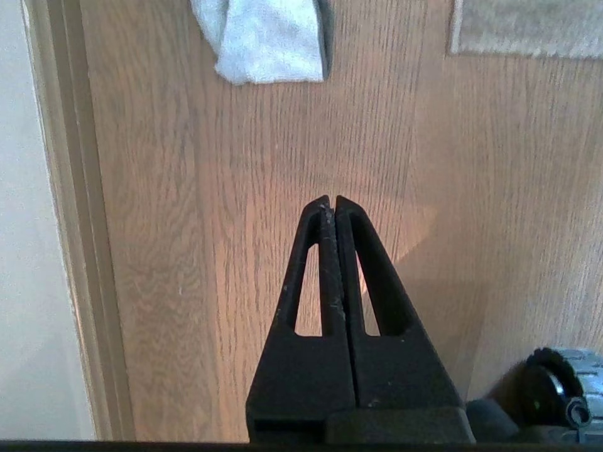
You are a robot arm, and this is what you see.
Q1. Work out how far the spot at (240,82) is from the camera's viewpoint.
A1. From where the picture was taken, the spot at (240,82) is about 44.9 centimetres away.

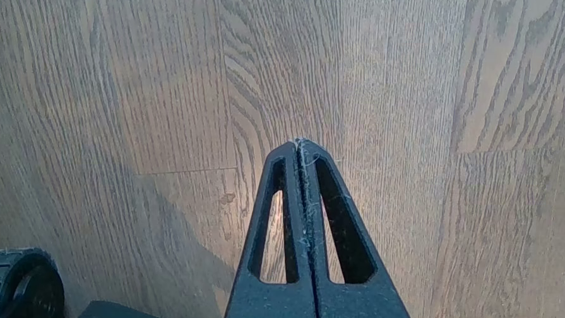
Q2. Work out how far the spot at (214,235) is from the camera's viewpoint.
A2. From where the picture was taken, the spot at (214,235) is about 51.1 centimetres away.

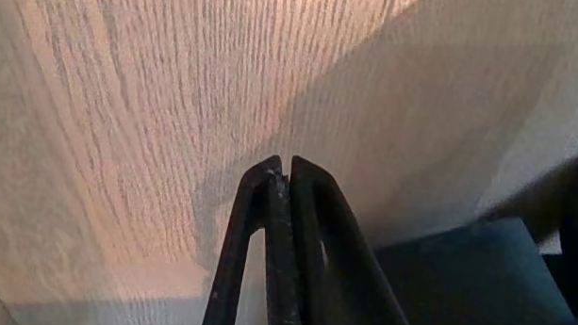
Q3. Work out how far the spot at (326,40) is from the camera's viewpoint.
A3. From where the picture was taken, the spot at (326,40) is about 42.1 centimetres away.

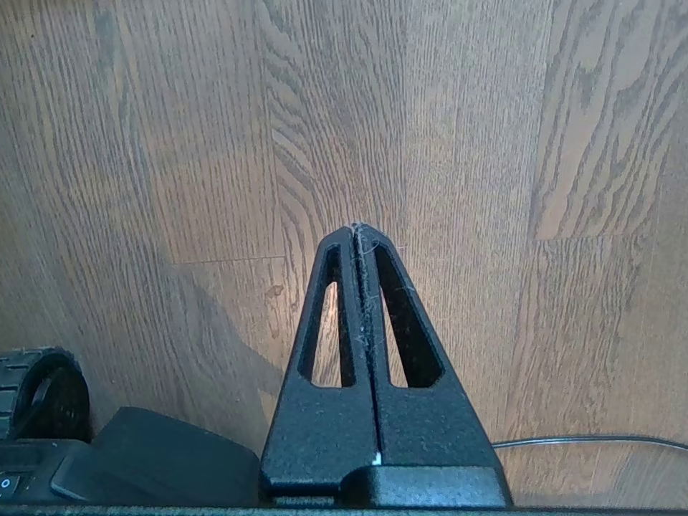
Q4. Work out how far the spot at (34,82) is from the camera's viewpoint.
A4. From where the picture was taken, the spot at (34,82) is about 40.1 centimetres away.

